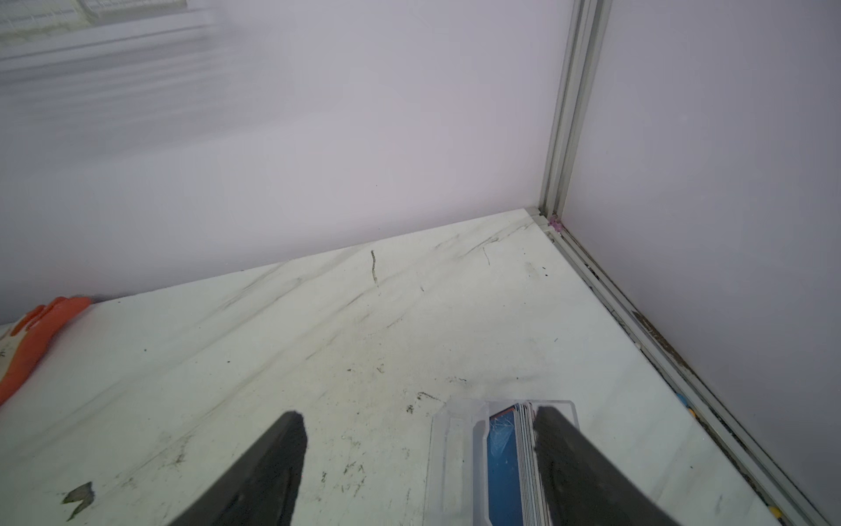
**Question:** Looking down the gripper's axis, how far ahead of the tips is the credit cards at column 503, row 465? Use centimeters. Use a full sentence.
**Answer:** In the gripper's forward direction, the gap from the tips to the credit cards at column 503, row 465 measures 7.2 cm.

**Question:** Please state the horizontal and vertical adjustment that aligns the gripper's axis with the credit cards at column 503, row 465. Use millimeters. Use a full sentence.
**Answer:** In the gripper's own frame, pointing the fingers straight at the credit cards at column 503, row 465 calls for a shift of 67 mm right and 144 mm down.

